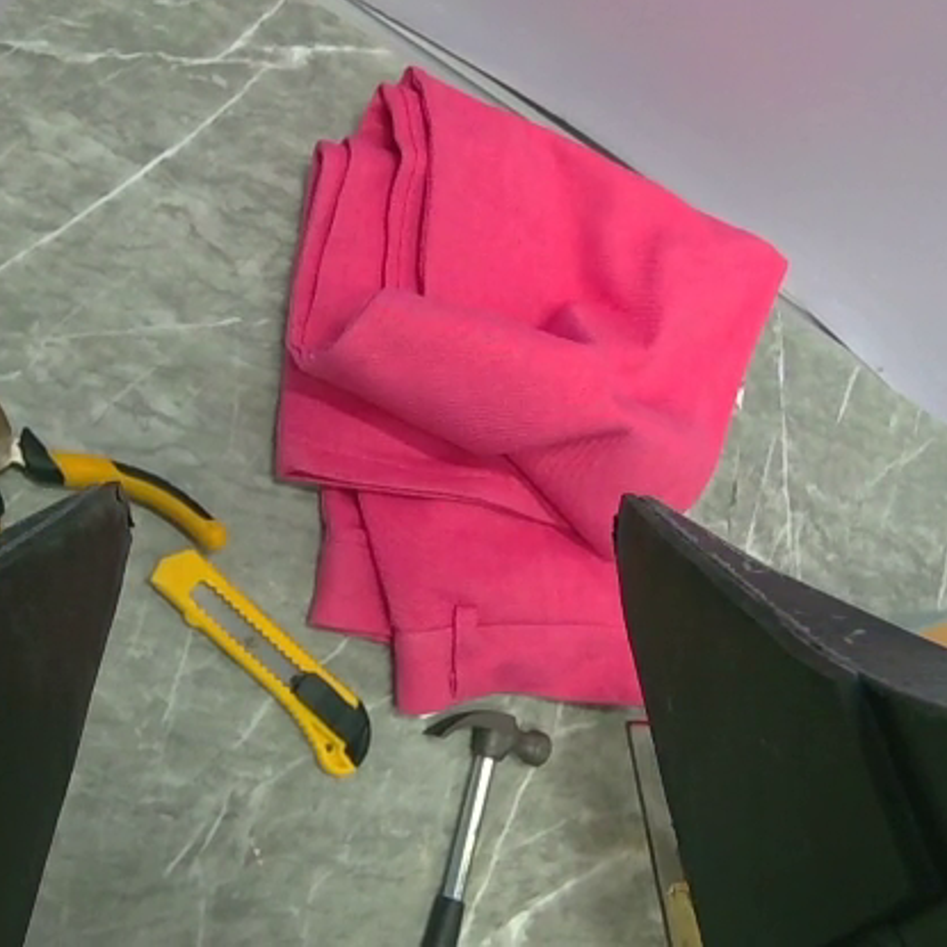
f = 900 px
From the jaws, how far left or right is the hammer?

right 4.2 cm

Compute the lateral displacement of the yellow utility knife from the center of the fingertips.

left 5.9 cm

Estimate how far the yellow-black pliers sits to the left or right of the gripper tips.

left 15.2 cm

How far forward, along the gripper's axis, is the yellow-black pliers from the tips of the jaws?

around 13.5 cm

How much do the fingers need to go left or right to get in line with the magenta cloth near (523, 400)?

right 5.8 cm

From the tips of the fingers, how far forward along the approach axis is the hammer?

around 5.9 cm

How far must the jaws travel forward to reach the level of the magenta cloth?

around 18.5 cm

